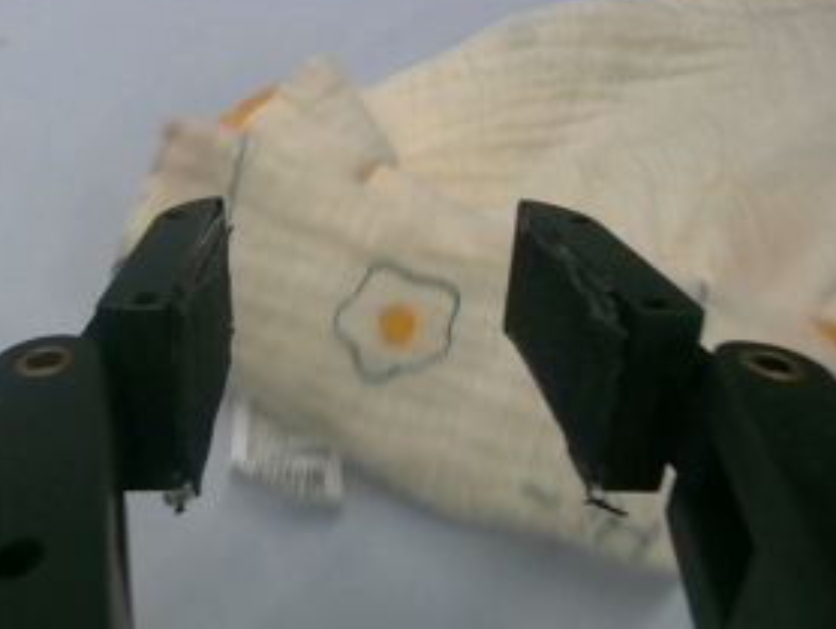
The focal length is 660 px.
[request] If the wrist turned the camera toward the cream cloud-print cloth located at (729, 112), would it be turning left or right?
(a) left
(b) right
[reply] b
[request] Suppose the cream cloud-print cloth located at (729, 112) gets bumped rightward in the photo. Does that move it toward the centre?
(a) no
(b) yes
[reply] a
